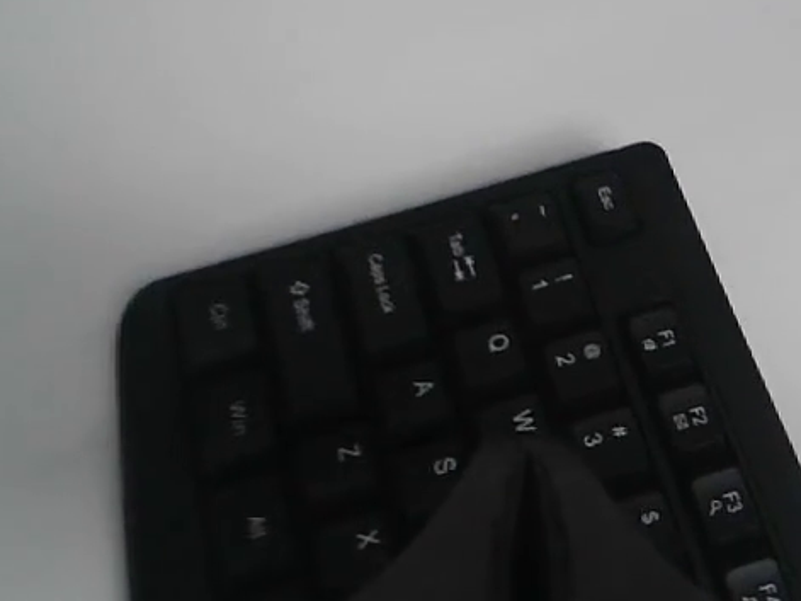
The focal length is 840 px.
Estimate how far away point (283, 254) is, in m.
0.204
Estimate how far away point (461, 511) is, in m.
0.092
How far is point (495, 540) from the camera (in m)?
0.086
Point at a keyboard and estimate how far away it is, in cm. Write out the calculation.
Position in the image: (315, 383)
Edge pixels: (123, 456), (777, 419)
Size in pixels = sqrt((777 - 123)^2 + (456 - 419)^2) = 655 px
Real size: about 14.6 cm
Depth = focal length * real size / size in pixels = 840 * 14.6 / 655 = 18.7 cm
